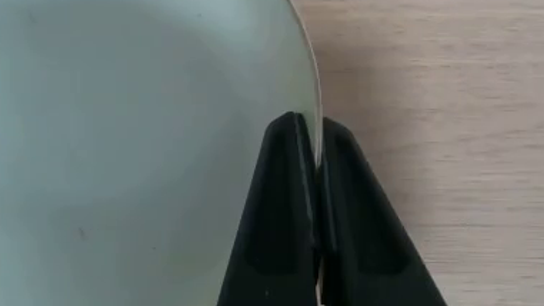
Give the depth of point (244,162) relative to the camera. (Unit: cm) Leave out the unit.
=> 14.3
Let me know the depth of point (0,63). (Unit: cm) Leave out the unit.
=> 14.9
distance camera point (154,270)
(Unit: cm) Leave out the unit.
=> 15.0
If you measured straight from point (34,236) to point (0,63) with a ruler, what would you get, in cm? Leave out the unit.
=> 5.7
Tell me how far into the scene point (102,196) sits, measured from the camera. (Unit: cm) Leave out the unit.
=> 15.1
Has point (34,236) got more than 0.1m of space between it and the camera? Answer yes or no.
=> Yes.
